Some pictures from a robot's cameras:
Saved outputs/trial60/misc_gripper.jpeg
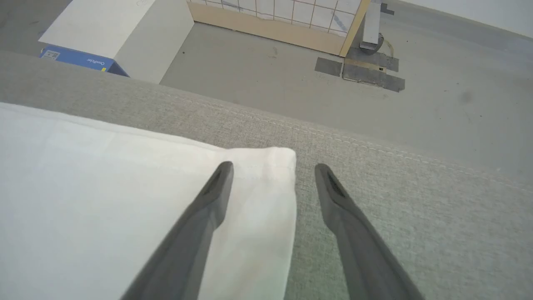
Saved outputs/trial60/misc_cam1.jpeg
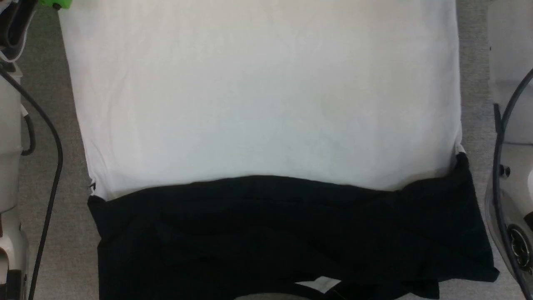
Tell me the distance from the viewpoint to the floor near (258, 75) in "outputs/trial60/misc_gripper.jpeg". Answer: about 53.4 cm
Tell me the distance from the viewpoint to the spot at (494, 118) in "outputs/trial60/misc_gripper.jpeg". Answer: about 48.9 cm
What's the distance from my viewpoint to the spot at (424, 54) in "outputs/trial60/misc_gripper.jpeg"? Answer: about 55.4 cm
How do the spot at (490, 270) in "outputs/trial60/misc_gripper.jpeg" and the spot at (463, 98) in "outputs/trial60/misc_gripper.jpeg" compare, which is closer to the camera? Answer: the spot at (490, 270) in "outputs/trial60/misc_gripper.jpeg"
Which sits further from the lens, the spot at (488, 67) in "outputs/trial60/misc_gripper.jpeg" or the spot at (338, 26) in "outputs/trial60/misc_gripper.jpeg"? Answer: the spot at (488, 67) in "outputs/trial60/misc_gripper.jpeg"
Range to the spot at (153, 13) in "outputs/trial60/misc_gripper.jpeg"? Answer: about 45.4 cm
